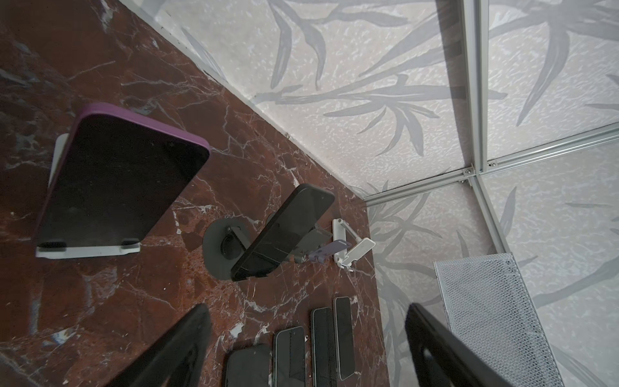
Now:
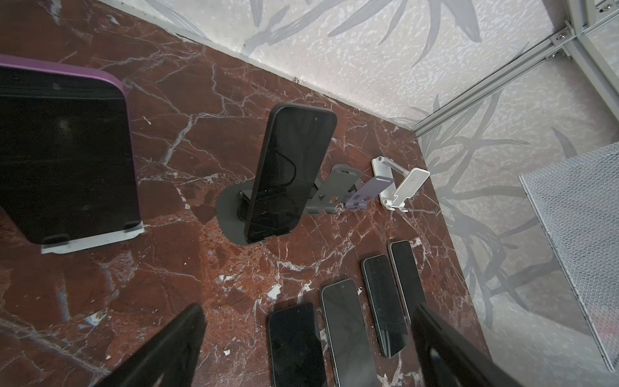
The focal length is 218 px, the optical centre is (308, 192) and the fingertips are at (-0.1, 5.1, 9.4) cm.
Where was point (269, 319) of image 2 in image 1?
[227, 357]
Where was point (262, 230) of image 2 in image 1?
[248, 270]
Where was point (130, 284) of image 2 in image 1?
[107, 303]
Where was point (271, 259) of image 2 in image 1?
[240, 296]
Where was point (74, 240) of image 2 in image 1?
[72, 247]
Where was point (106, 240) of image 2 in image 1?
[99, 252]
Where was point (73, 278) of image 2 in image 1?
[51, 287]
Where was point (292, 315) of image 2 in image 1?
[249, 355]
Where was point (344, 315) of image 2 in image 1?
[290, 361]
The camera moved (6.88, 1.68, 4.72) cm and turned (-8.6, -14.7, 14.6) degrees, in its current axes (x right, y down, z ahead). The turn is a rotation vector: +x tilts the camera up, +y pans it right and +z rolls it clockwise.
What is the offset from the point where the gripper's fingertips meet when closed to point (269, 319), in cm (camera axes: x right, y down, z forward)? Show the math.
Match in image 1: (227, 357)
Lens distortion: small
With the camera's turn undone = (227, 357) rotated by (8.6, 14.7, -14.6) degrees = (324, 312)
Disparity in x = 324 - 269 = 55 px
Pixels from centre = 324 - 308 = 16 px
Depth = (focal length * move right - pixels from centre * move ahead) / disparity = (218 * 6.88 - 16 * 4.72) / 55 = (1499.84 - 75.52) / 55 = 1424.32 / 55 = 25.9 cm
Right of the camera ~ -4.7 cm
Down from the camera ~ 14.2 cm
From the fingertips = (right, down, depth) - fingertips = (-4.7, 14.2, 25.9) - (-0.1, 5.1, 9.4) = (-4.6, 9.1, 16.5) cm
If I closed now, would that point be between the fingertips? no
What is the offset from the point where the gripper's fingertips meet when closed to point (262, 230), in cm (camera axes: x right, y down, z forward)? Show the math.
Match in image 1: (248, 270)
Lens distortion: small
With the camera's turn undone = (248, 270) rotated by (8.6, 14.7, -14.6) degrees = (322, 238)
Disparity in x = 322 - 262 = 60 px
Pixels from centre = 322 - 308 = 14 px
Depth = (focal length * move right - pixels from centre * move ahead) / disparity = (218 * 6.88 - 14 * 4.72) / 60 = (1499.84 - 66.08) / 60 = 1433.76 / 60 = 23.9 cm
Right of the camera ~ -5.1 cm
Down from the camera ~ 3.8 cm
From the fingertips = (right, down, depth) - fingertips = (-5.1, 3.8, 23.9) - (-0.1, 5.1, 9.4) = (-5.0, -1.3, 14.5) cm
If I closed now, would that point be between the fingertips? no
